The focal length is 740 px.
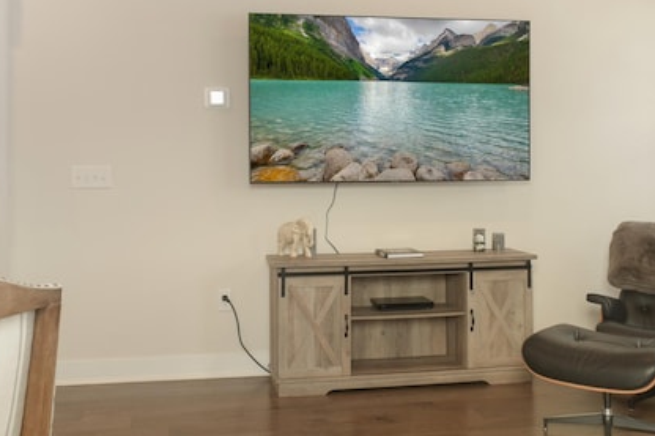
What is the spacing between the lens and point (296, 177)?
419 cm

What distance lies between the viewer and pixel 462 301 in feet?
13.6

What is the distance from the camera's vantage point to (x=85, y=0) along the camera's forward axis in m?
4.10

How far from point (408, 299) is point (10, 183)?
2.31 meters

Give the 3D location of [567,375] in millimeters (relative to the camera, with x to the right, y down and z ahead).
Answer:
(1033, 677, 3177)

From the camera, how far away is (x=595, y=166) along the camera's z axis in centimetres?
467

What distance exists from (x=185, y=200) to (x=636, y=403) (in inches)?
105

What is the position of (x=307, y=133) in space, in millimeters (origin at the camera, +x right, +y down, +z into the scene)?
(-111, -481, 4165)

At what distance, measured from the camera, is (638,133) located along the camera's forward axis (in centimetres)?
471

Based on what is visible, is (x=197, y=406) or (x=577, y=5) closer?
(x=197, y=406)

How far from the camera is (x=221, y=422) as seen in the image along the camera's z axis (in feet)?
11.6

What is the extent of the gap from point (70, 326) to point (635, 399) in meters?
3.09

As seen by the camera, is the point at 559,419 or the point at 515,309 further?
the point at 515,309

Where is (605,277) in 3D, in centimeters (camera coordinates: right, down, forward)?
(179, 38, 473)

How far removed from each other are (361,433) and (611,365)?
113 centimetres

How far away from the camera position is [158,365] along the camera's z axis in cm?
428

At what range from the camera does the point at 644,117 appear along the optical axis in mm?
4723

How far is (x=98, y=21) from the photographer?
4.12 meters

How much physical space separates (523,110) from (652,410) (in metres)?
1.80

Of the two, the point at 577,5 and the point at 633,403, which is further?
the point at 577,5

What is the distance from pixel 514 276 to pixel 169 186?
2.03m
